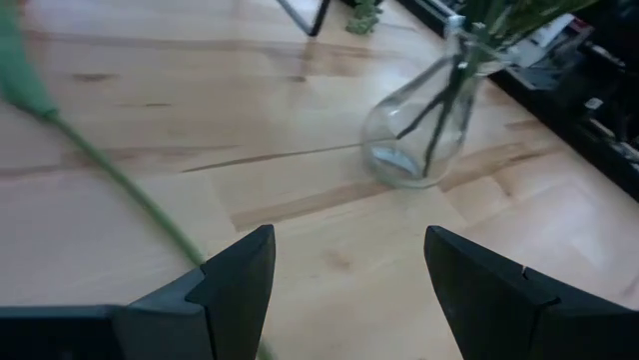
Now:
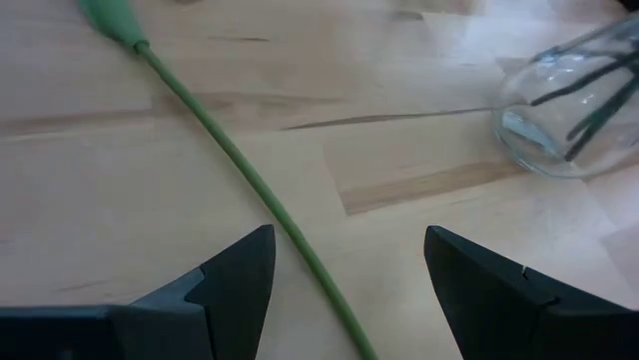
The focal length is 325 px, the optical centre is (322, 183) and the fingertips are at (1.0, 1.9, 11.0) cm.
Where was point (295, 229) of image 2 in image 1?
[192, 247]
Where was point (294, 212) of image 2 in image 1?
[190, 234]
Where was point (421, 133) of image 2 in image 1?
[302, 166]
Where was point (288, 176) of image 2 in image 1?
[185, 207]
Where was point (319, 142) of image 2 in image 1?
[213, 179]
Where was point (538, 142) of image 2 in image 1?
[403, 166]
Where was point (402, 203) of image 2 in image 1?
[285, 220]
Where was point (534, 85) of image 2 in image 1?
[384, 123]
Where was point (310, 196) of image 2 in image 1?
[204, 221]
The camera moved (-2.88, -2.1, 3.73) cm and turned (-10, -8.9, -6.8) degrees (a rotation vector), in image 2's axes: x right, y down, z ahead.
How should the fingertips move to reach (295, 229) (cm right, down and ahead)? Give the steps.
Same point in image 1: (192, 247)
Lens distortion: small
Corrected for the turn = (192, 247) rotated by (10, 8.9, 6.8) degrees = (246, 176)
Disparity in y = 176 - 229 = -53 px
Pixels from centre = 176 - 183 = -7 px
Depth = (focal length · move down - pixels from centre · move ahead) / disparity = (325 · (-2.1) - (-7) · 3.73) / (-53) = (-682.5 - (-26.11)) / (-53) = -656.39 / (-53) = 12.4 cm
Right of the camera = (x - centre x) · depth / focal length = (295 - 322) · 12.4 / 325 = -1.0 cm
Down from the camera = (y - centre y) · depth / focal length = (229 - 183) · 12.4 / 325 = 1.8 cm
Offset = (right, down, depth) - fingertips = (-1.0, 1.8, 12.4) - (1.0, 1.9, 11.0) = (-2.0, -0.1, 1.4) cm
Between the fingers? maybe
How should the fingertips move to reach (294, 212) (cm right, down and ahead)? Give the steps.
Same point in image 1: (190, 234)
Lens distortion: small
Corrected for the turn = (190, 234) rotated by (10, 8.9, 6.8) degrees = (245, 164)
Disparity in x = 245 - 294 = -49 px
Pixels from centre = 245 - 322 = -77 px
Depth = (focal length · move right - pixels from centre · move ahead) / disparity = (325 · (-2.88) - (-77) · 3.73) / (-49) = (-936 - (-287.21)) / (-49) = -648.79 / (-49) = 13.2 cm
Right of the camera = (x - centre x) · depth / focal length = (294 - 322) · 13.2 / 325 = -1.1 cm
Down from the camera = (y - centre y) · depth / focal length = (212 - 183) · 13.2 / 325 = 1.2 cm
Offset = (right, down, depth) - fingertips = (-1.1, 1.2, 13.2) - (1.0, 1.9, 11.0) = (-2.1, -0.7, 2.2) cm
Between the fingers? no
